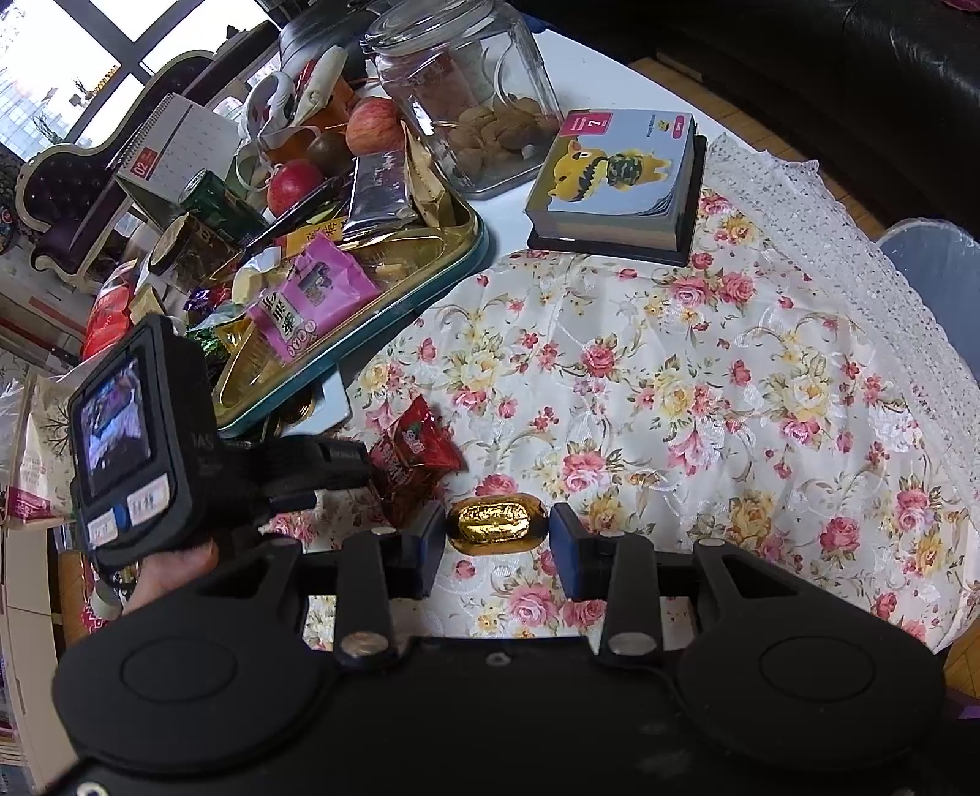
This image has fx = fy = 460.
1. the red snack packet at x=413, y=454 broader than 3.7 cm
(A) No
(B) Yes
(B)
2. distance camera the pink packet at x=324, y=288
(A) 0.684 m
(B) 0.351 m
(B)
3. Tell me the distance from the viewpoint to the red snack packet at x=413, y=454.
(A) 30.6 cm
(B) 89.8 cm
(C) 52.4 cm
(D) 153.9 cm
(A)
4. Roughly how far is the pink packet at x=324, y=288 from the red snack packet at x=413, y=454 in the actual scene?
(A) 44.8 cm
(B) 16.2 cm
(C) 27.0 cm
(B)
